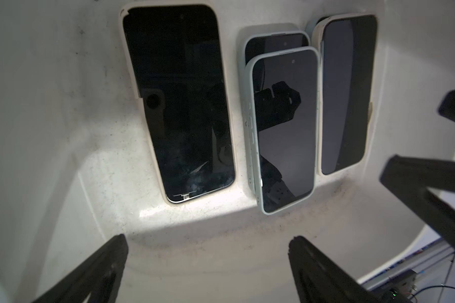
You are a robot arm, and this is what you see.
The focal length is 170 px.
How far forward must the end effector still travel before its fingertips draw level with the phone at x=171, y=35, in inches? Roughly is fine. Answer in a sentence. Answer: The phone at x=171, y=35 lies ahead of the gripper tips, along the gripper axis, by 3 in.
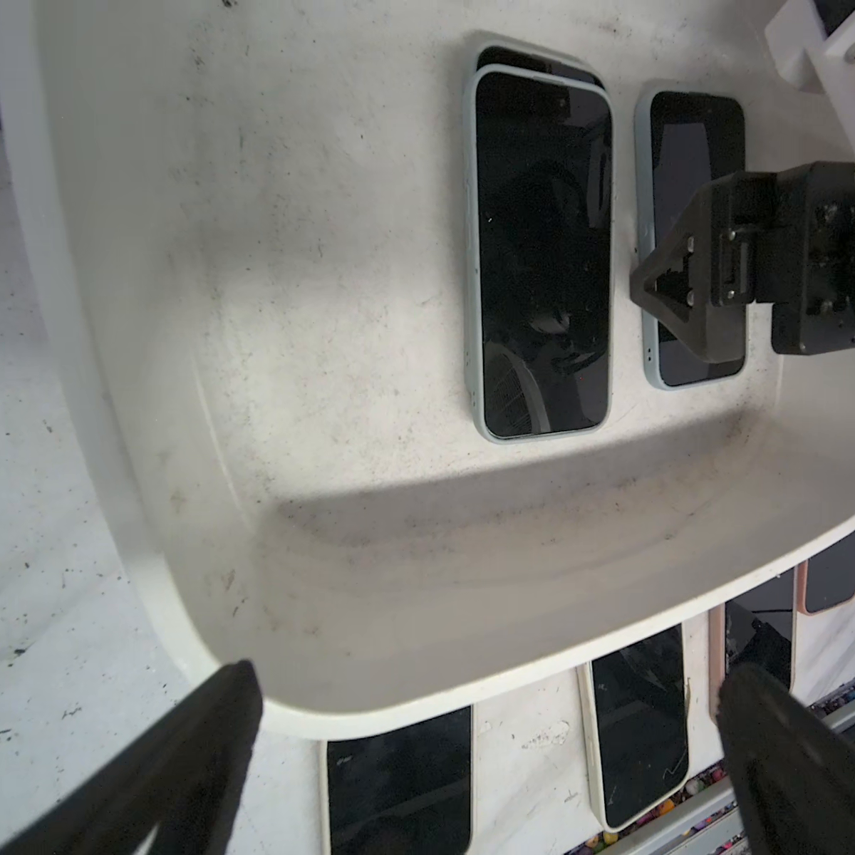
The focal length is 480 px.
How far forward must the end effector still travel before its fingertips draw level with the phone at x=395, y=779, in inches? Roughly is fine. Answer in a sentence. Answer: The phone at x=395, y=779 lies ahead of the gripper tips, along the gripper axis, by 3 in.
